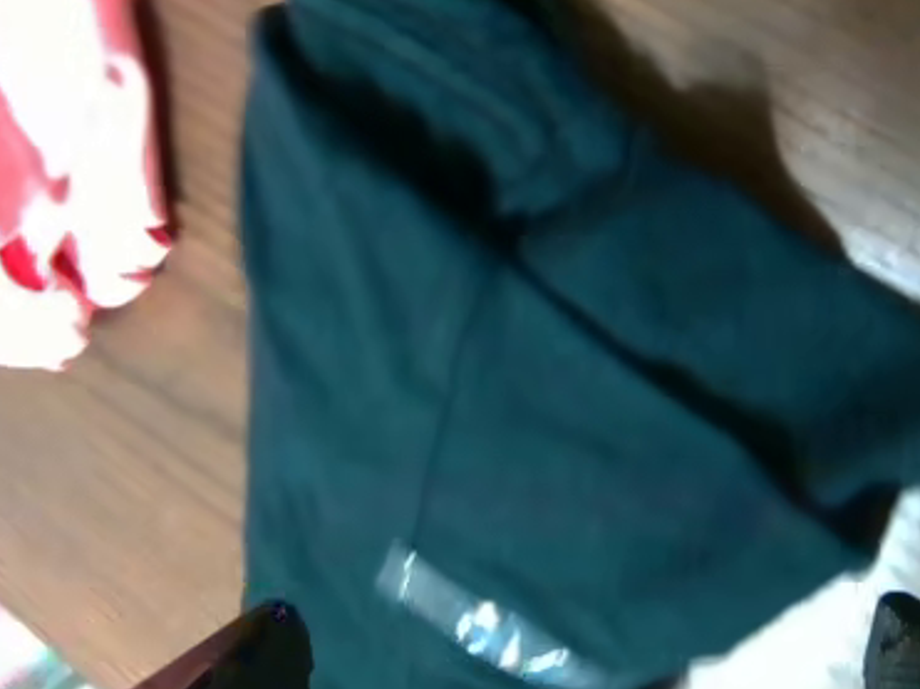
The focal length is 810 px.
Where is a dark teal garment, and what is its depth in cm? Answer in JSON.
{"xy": [564, 380], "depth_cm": 13.9}
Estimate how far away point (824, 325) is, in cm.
13.4
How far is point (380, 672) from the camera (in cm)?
18.9
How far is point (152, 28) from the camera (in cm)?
19.2
